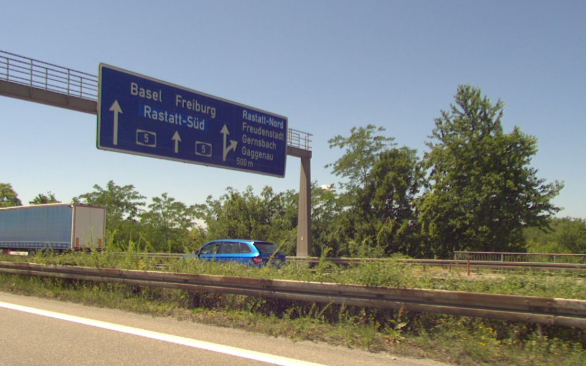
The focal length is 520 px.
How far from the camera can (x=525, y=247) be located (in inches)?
1152

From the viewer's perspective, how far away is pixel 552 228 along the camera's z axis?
91.6 ft

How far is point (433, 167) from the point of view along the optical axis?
32.8 m

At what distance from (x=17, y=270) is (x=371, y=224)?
23233mm

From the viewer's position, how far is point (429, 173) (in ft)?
108

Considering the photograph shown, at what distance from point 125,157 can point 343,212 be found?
18.2 metres

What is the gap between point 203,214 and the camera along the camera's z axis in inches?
1636

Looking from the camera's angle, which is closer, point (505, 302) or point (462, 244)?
point (505, 302)

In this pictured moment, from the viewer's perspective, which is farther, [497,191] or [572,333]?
[497,191]

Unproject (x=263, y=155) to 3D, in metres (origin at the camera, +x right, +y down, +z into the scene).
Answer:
(-1.70, -1.47, 29.55)

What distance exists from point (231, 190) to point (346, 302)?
3628 cm

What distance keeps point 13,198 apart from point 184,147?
59.7 metres

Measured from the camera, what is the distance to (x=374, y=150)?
35265 millimetres

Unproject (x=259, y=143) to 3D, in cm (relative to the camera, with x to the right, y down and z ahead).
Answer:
(-190, -209, 2918)

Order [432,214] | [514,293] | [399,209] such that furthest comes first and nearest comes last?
[399,209] → [432,214] → [514,293]

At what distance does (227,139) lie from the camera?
89.9ft

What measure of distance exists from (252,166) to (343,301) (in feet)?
70.5

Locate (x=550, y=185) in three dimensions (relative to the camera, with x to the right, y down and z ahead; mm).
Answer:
(12962, 200, 27614)

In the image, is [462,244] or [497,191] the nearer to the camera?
[497,191]

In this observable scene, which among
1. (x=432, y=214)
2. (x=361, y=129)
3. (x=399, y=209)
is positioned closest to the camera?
(x=432, y=214)

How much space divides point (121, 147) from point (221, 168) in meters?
6.00

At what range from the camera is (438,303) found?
6820mm

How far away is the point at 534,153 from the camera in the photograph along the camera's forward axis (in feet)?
93.6
